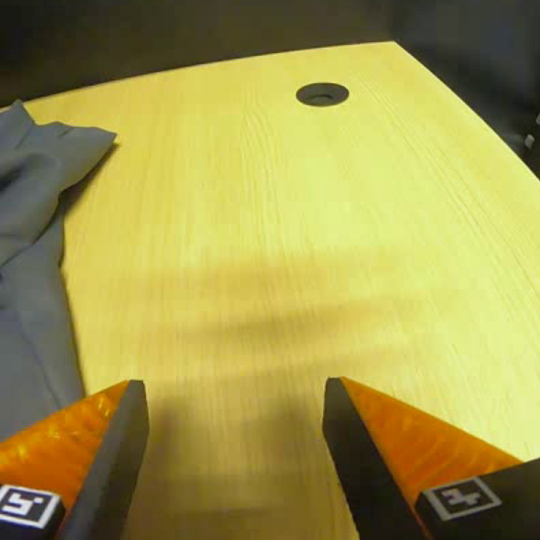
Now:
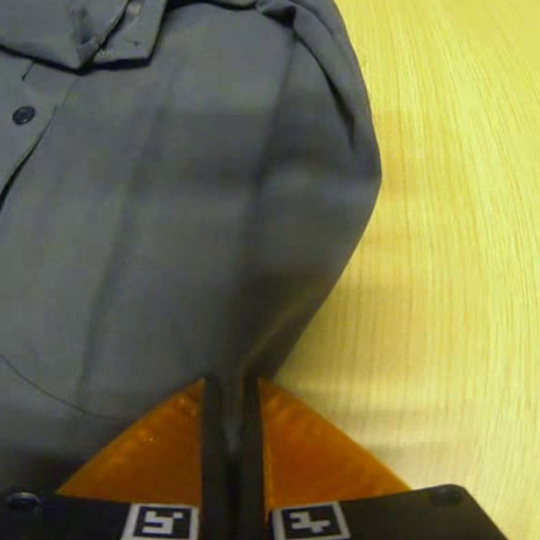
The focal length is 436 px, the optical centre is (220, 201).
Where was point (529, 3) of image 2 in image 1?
[339, 203]
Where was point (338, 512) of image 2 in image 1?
on the gripper
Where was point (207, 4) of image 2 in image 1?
out of view
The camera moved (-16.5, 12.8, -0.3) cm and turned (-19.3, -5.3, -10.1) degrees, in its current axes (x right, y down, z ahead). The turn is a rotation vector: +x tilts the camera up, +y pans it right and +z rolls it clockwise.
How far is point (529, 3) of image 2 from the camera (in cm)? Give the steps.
Same point in image 1: (339, 203)
Lens distortion: too large to triangulate
Depth ≈ 28.9 cm
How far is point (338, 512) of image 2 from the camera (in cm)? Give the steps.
Same point in image 1: it moves with the camera, so can't triangulate
Depth ≈ 6.3 cm
